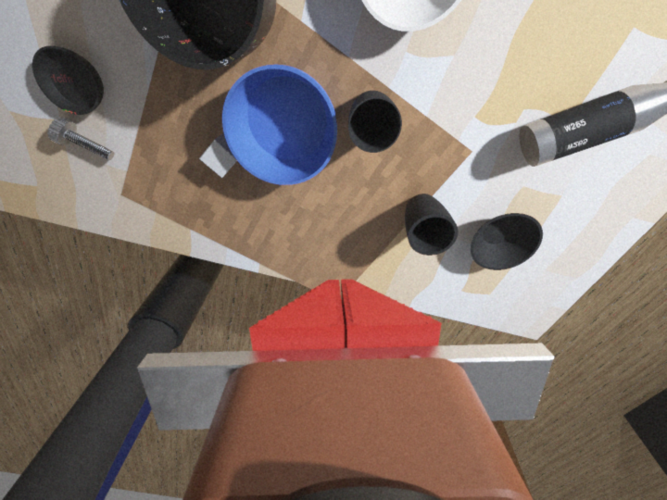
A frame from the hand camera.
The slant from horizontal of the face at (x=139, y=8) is 88°.
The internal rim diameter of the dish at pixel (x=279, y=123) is 10 cm.
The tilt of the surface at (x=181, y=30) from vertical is 7°.
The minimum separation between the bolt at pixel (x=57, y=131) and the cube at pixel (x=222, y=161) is 11 cm.
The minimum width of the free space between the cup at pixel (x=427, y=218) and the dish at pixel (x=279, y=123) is 11 cm.
